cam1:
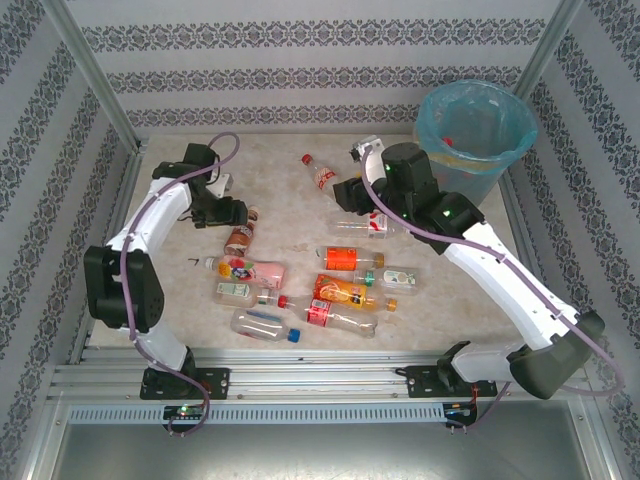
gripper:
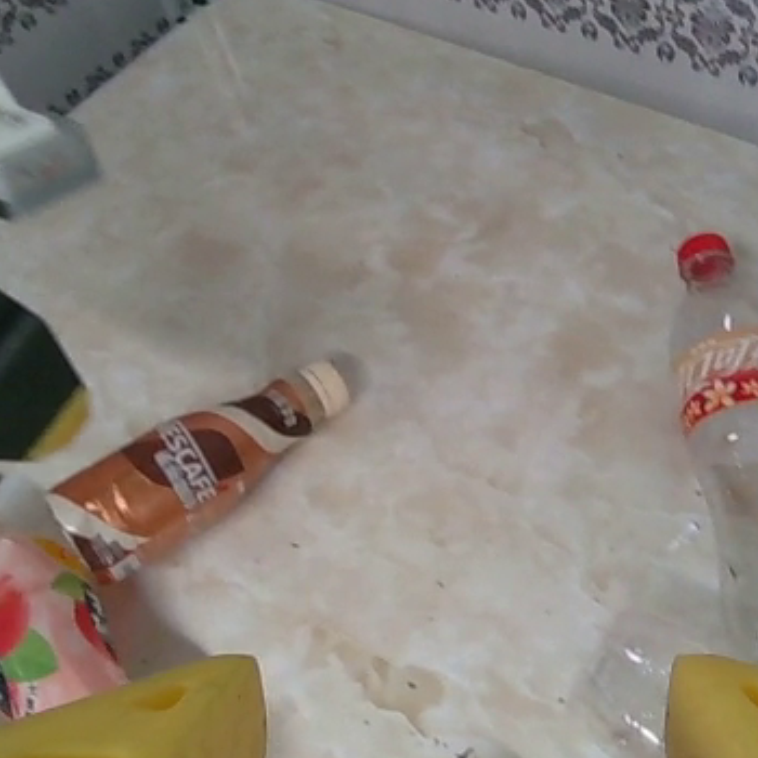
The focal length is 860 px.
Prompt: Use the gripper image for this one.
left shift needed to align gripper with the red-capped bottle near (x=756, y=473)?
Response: No.

